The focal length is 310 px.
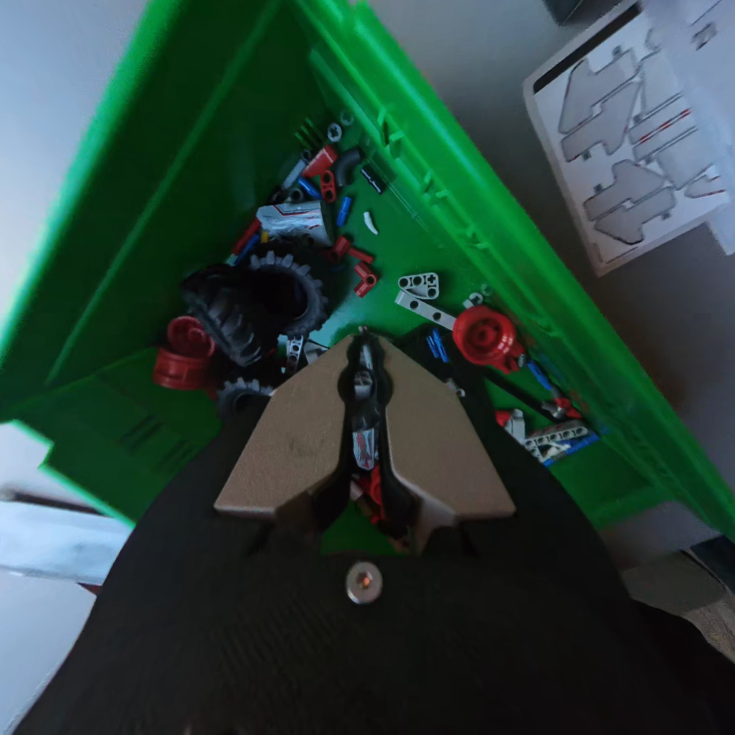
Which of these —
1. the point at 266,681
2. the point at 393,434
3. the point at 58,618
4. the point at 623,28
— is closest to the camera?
the point at 266,681

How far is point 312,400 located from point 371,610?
56 millimetres

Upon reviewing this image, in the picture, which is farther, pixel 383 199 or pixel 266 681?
pixel 383 199

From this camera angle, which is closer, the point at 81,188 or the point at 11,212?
the point at 81,188

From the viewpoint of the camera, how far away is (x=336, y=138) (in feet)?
0.53

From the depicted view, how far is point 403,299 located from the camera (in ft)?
0.62

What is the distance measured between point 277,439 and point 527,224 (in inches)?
3.53

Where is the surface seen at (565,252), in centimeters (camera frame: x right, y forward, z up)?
(11.5, 17.8, 6.7)

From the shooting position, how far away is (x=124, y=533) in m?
0.30

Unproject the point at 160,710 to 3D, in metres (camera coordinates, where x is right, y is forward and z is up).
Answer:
(-0.026, 0.038, -0.042)

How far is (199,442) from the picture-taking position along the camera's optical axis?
0.20 metres

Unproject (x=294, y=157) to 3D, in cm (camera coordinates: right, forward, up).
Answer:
(-3.8, 16.2, 11.0)

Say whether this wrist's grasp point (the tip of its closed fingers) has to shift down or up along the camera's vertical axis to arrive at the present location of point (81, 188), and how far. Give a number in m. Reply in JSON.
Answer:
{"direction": "up", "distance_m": 0.038}

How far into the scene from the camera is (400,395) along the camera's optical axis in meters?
0.10

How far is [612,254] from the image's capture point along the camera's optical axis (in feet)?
0.58

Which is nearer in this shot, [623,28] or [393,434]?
[393,434]

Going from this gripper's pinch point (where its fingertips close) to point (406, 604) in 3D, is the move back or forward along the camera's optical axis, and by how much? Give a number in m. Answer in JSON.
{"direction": "back", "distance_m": 0.105}

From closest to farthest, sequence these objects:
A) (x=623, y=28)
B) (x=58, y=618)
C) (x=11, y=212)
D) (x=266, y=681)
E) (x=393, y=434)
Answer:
(x=266, y=681) < (x=393, y=434) < (x=623, y=28) < (x=11, y=212) < (x=58, y=618)

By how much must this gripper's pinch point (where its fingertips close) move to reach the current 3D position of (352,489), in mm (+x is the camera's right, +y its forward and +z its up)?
(-11, 87, -109)

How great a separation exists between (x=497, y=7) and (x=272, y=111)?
11.6 centimetres

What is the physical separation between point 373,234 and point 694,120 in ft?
0.53

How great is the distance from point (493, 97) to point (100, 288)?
203 millimetres

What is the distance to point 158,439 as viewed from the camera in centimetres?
18.1

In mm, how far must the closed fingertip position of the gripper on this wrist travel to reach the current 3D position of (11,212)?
244

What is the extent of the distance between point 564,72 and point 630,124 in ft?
0.14

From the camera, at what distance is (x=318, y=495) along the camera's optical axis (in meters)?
0.07

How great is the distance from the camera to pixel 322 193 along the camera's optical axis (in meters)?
0.17
